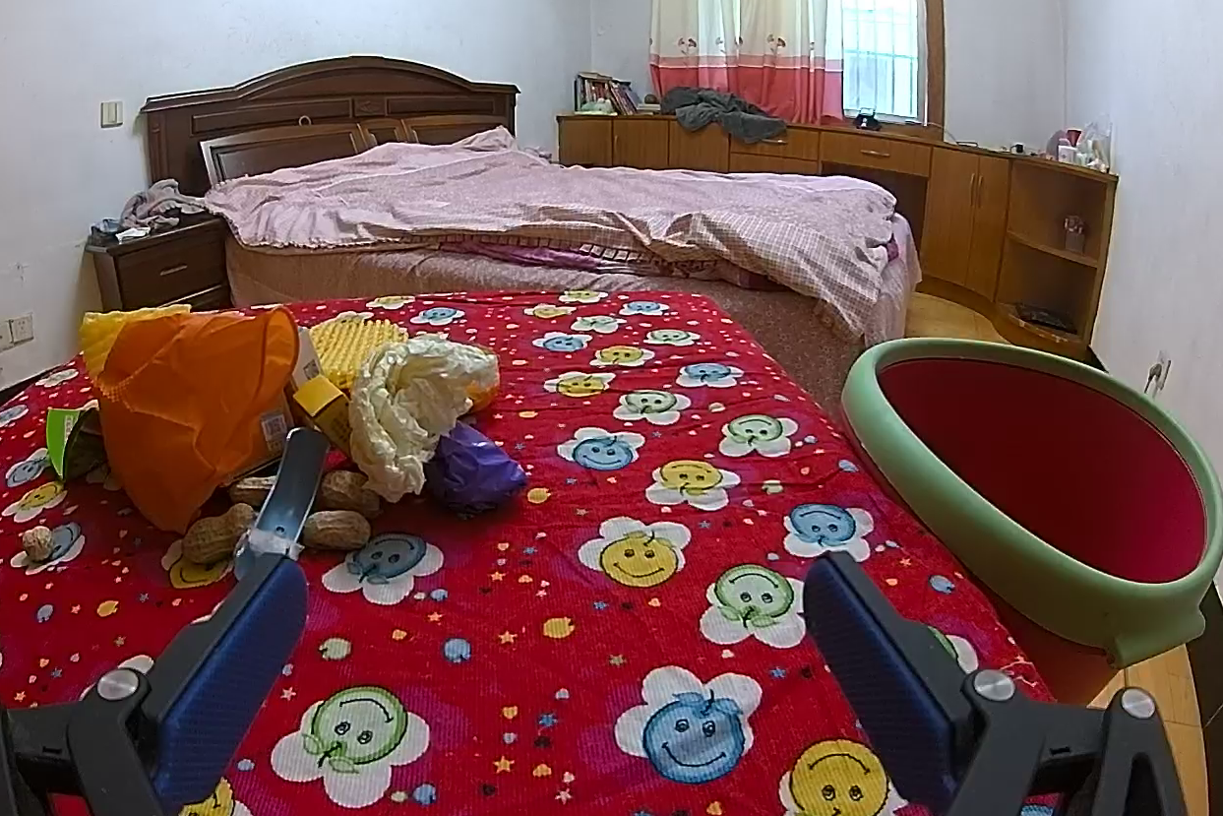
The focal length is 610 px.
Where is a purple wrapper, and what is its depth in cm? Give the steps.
Location: (477, 470)
Endpoints: (437, 444), (502, 505)
Size in the image = sqrt((502 - 437)**2 + (505 - 444)**2) = 89 px
Actual size ~ 3.3 cm
Distance = focal length * actual size / size in the image = 610 * 3.3 / 89 = 22.6 cm
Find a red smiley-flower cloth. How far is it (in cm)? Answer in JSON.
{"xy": [551, 725], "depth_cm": 13.6}
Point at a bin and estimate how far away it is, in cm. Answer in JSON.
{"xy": [984, 538], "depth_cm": 17.3}
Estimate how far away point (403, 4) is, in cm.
245.3
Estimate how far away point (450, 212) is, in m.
1.372
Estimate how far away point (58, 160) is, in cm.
142.5
